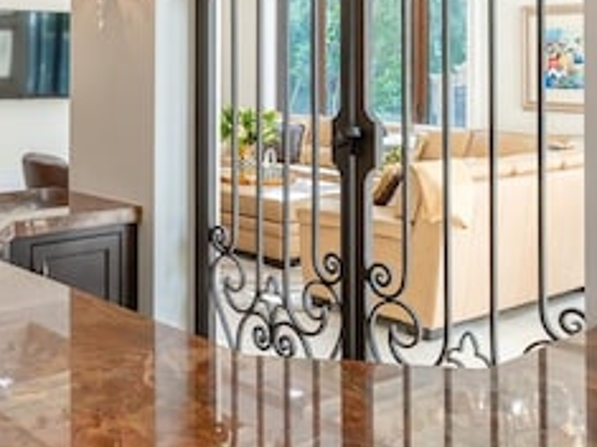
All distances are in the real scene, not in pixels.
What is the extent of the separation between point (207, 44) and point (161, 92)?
9.7 inches

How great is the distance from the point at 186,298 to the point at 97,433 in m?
2.27

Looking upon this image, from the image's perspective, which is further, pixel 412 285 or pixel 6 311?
pixel 412 285

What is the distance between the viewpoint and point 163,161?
3.36 meters

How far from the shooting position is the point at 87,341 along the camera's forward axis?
159 cm

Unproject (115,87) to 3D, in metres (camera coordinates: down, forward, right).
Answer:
(-0.51, 3.47, -0.69)

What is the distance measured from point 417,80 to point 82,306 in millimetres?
1510

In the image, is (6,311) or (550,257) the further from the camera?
(550,257)

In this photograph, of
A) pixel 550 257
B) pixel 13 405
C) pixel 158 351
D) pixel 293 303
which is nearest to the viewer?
pixel 13 405

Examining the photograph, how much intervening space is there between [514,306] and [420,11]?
92cm

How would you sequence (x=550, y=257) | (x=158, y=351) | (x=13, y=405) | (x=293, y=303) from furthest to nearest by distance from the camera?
(x=293, y=303), (x=550, y=257), (x=158, y=351), (x=13, y=405)

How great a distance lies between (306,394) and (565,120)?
528 centimetres

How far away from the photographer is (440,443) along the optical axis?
1.28 metres

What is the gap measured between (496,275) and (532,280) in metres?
0.43

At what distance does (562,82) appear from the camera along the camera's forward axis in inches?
174

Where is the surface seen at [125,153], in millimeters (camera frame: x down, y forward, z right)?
(-259, 3451, -644)

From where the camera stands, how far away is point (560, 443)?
4.35 feet

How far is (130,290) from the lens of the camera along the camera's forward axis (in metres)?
3.39

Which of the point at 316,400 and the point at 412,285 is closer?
the point at 316,400

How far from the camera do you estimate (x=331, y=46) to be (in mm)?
3001

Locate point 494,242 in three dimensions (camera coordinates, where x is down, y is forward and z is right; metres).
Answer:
(0.04, 2.68, 0.51)

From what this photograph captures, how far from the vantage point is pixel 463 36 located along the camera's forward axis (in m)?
2.88

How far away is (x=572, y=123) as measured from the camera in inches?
242
